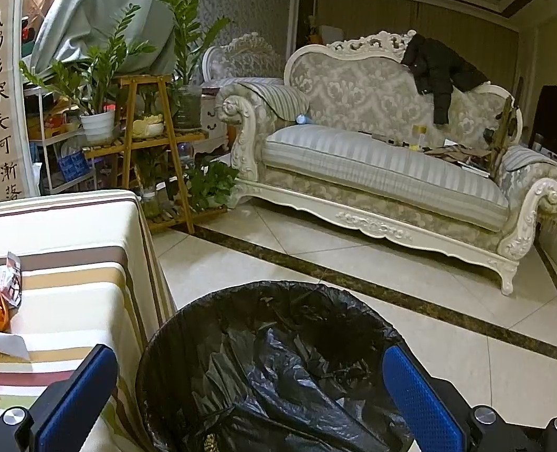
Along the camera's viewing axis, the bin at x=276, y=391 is 31.2 cm out.
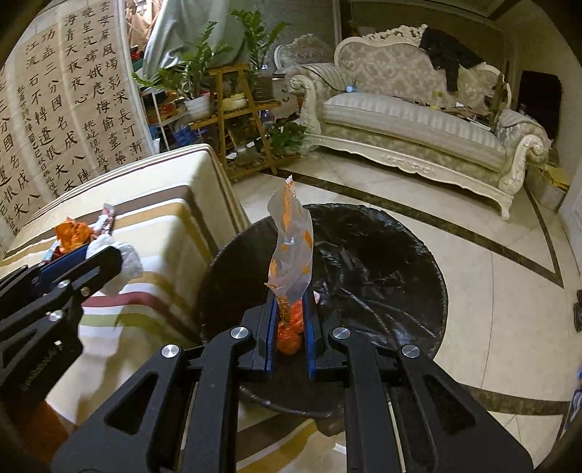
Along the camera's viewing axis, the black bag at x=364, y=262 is 33.2 cm out.
